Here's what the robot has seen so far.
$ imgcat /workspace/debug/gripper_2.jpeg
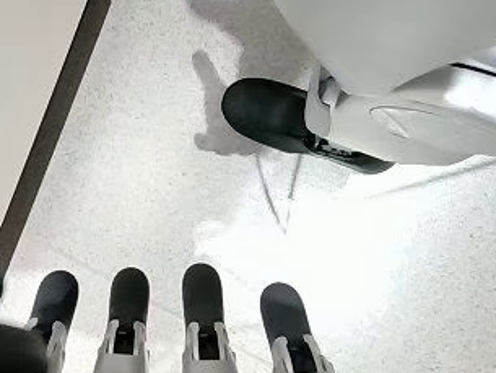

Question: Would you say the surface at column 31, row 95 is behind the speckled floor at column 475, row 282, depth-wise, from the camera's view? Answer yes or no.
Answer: No.

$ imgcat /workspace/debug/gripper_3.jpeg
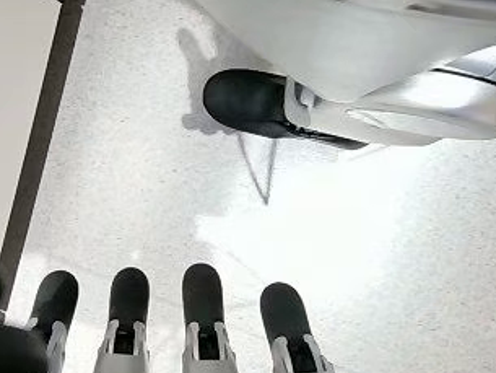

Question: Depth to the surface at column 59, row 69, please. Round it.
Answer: Roughly 24 inches.

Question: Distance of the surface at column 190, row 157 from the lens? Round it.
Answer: Roughly 24 inches.

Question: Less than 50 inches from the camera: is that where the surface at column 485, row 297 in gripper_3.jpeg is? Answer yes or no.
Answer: Yes.

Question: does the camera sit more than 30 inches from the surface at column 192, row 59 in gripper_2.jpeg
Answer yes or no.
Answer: No.

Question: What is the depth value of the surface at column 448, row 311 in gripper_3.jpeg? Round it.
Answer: Roughly 24 inches.

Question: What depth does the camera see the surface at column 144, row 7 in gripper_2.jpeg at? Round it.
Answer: Roughly 23 inches.

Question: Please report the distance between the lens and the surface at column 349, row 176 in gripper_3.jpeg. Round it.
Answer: Roughly 24 inches.

